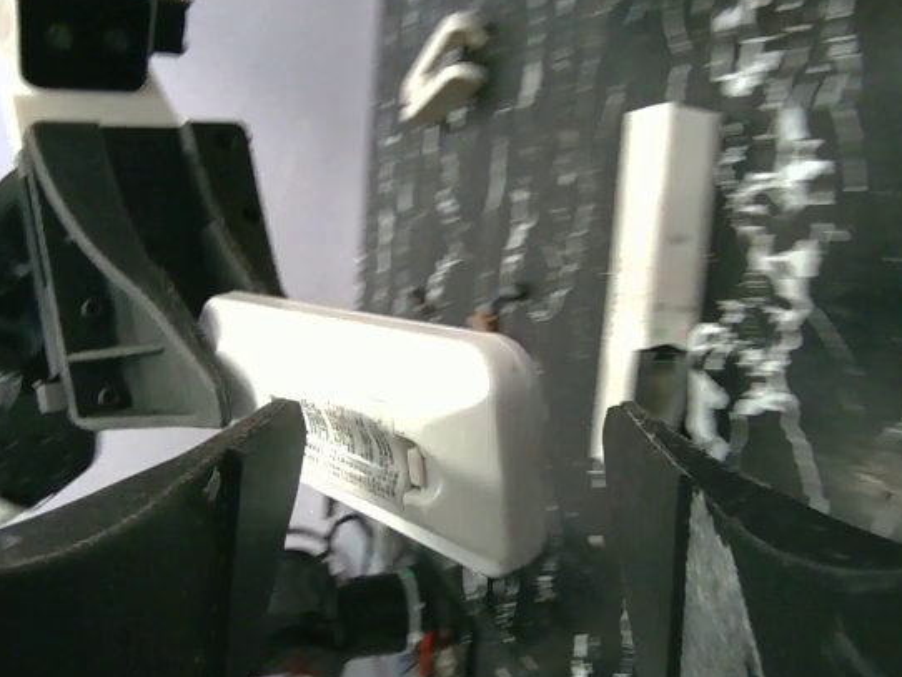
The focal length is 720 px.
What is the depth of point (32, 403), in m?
0.318
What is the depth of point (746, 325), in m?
0.281
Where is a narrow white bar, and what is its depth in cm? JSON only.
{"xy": [669, 145], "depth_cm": 28.9}
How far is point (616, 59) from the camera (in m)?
0.370
